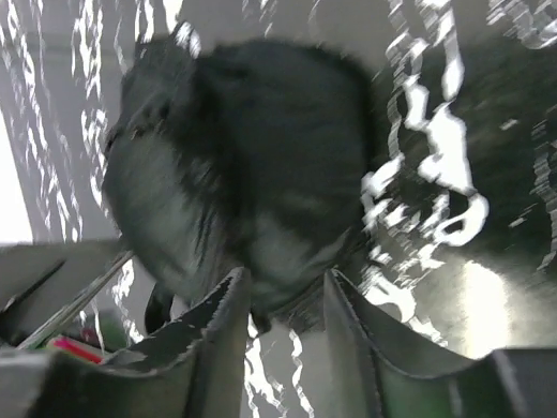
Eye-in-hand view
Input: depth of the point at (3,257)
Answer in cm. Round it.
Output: Somewhere near 23 centimeters.
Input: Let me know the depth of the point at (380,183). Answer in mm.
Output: That's 177 millimeters.
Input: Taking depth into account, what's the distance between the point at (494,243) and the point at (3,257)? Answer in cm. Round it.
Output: About 24 centimeters apart.
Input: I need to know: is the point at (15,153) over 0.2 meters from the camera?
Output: Yes.
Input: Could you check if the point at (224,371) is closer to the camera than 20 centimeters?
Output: Yes.
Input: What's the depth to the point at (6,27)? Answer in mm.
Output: 438 millimeters, roughly.
